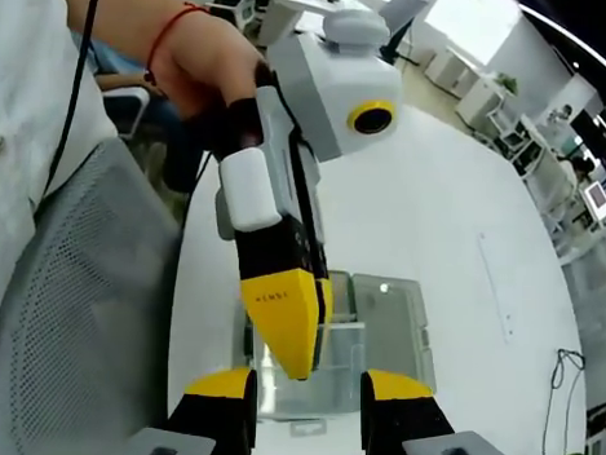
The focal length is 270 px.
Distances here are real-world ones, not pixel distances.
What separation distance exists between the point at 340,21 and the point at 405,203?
1.375 ft

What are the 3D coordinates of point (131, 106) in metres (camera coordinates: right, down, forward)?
(-0.575, -0.419, 0.725)

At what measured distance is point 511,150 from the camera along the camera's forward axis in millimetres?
2637

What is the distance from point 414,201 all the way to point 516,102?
3424 mm

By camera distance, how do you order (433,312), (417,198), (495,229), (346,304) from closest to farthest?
(346,304) → (433,312) → (417,198) → (495,229)

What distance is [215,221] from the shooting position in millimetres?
342

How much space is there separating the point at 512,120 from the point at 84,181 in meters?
3.788

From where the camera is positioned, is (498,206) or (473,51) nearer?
(498,206)

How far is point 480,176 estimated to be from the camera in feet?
2.330

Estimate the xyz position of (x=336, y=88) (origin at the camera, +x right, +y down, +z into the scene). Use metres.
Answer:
(0.016, -0.067, 0.120)

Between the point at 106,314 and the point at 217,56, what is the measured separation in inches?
9.22

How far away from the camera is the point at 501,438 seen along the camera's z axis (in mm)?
275

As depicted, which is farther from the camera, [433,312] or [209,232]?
[433,312]

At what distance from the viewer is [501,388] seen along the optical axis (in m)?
0.334

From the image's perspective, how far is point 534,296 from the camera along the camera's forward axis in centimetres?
50.8

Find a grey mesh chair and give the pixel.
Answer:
(62,322)

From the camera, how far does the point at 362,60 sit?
0.119m

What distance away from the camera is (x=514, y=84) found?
2597mm

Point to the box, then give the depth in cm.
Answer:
(388, 308), 32.6 cm
